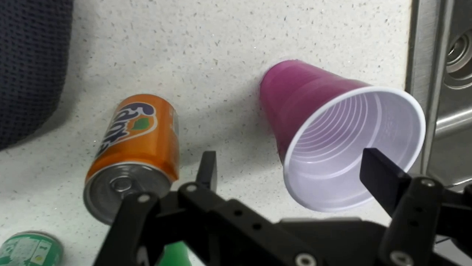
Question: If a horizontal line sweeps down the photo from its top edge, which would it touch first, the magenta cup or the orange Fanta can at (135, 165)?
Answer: the magenta cup

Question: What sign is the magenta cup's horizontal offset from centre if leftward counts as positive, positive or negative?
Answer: negative

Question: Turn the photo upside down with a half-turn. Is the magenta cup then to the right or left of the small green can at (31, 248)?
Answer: left

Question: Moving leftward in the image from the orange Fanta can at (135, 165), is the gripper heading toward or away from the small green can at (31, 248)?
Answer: toward

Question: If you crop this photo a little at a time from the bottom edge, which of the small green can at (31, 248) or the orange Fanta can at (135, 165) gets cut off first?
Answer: the small green can

